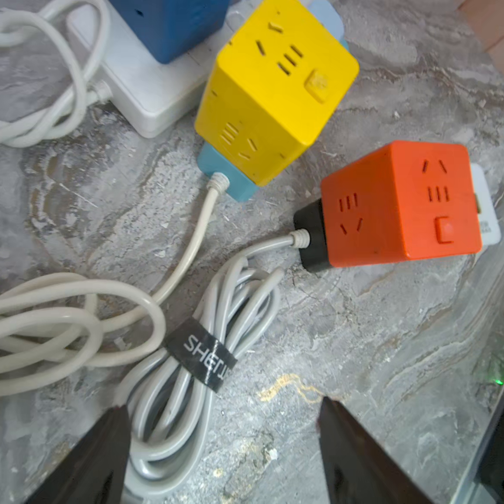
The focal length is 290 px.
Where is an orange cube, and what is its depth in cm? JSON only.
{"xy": [400, 204], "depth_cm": 14.7}
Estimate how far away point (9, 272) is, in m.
0.170
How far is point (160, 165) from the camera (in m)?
0.208
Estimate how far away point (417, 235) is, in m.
0.148
